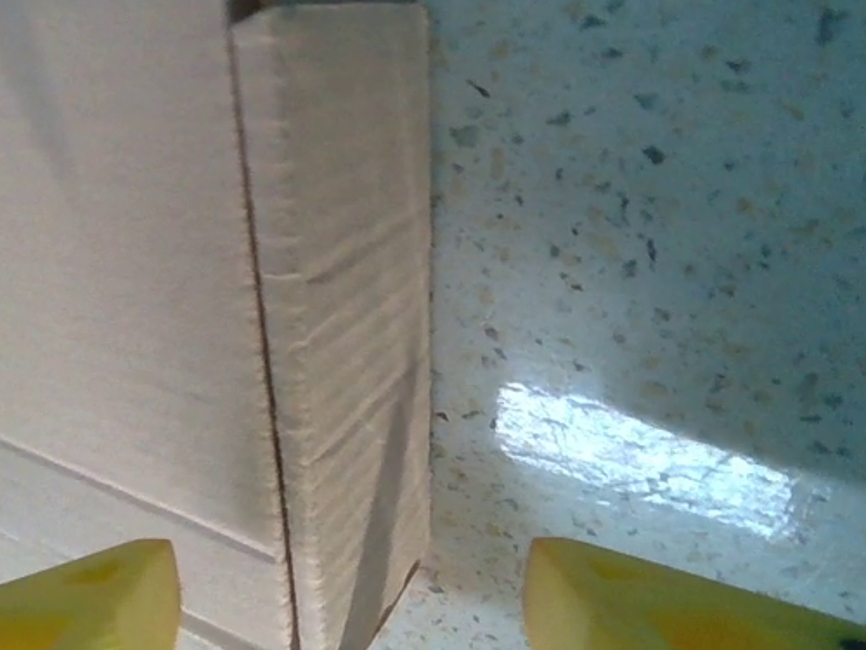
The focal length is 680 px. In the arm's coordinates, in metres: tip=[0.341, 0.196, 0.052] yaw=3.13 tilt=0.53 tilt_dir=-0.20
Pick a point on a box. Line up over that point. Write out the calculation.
Box: at (108, 219)
Where the gripper would land: (459, 437)
Offset right in the picture ≈ -0.036 m
Offset up in the picture ≈ 0.046 m
Picture right, in the arm's axes = (cos(yaw), sin(yaw)) = (cos(3.13), sin(3.13)) = (-1.000, 0.012)
Picture up, in the arm's axes = (-sin(yaw), cos(yaw)) = (-0.012, -1.000)
Move = offset right × picture right + offset up × picture up = -0.036 × (-1.000, 0.012) + 0.046 × (-0.012, -1.000) = (0.035, -0.046) m
New position = tip + move = (0.341, 0.196) + (0.035, -0.046) = (0.376, 0.150) m
Distance to move = √(0.035² + (-0.046)²) = 0.058 m
Lined up before moving (within 0.02 m)? 0.058 ≥ 0.02, so no
